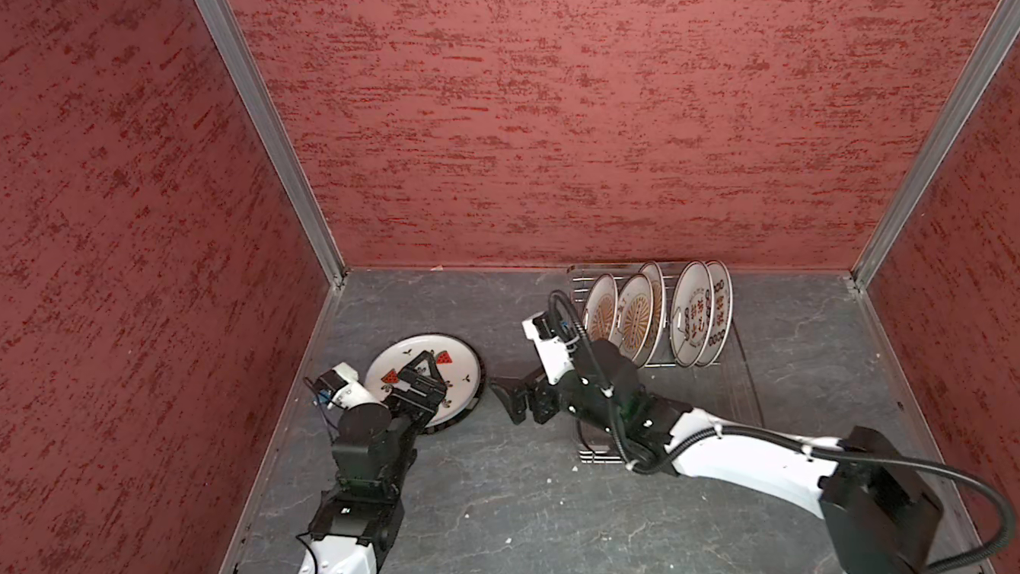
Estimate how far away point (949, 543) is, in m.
0.872
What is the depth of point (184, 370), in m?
0.793
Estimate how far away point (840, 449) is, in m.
0.501
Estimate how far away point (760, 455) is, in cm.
53.7
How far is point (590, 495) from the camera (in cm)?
91.4
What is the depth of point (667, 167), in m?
1.068
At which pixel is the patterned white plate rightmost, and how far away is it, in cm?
(722, 296), 101.2 cm
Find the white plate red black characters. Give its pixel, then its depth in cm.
(693, 315), 105.8 cm
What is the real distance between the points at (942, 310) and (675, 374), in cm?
50.8
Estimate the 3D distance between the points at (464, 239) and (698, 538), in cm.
76.8
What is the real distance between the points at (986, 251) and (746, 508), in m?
0.588
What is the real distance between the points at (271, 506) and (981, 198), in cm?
128.1
